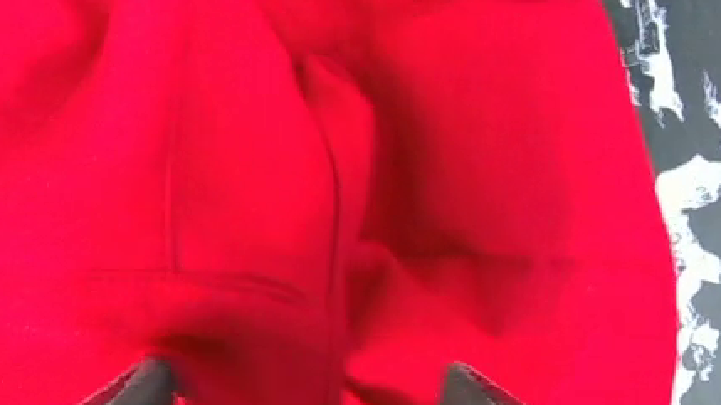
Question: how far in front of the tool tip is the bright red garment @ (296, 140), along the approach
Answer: About 0.089m

